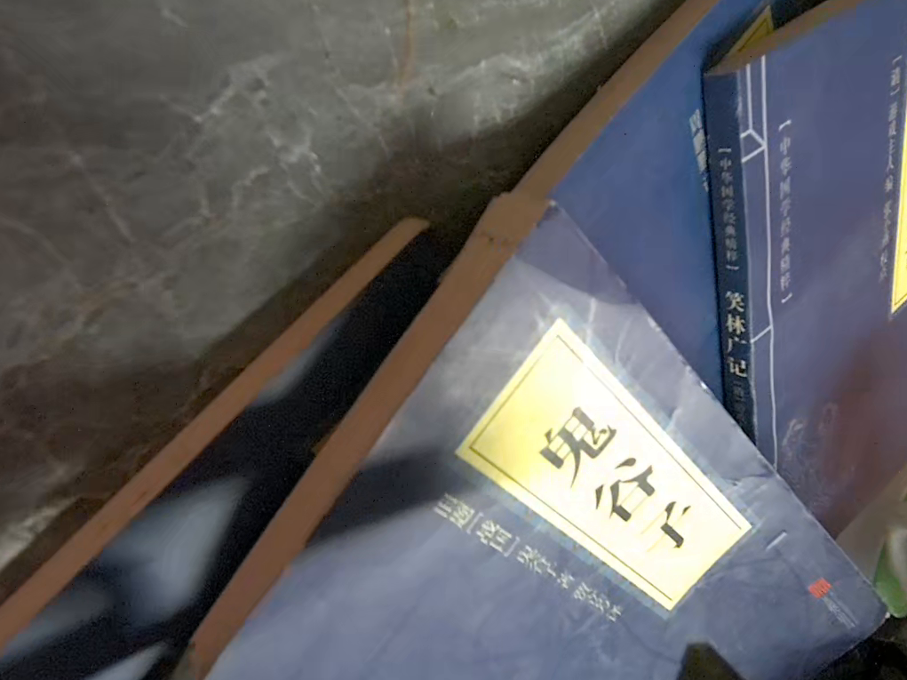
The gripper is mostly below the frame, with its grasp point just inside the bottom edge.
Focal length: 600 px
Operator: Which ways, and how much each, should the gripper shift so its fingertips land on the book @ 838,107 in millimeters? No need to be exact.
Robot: You'd move 109mm right, 67mm up and 110mm forward.
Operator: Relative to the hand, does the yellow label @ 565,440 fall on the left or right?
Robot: Right for the yellow label @ 565,440.
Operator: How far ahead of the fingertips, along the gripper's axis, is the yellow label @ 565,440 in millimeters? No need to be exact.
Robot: About 36mm.
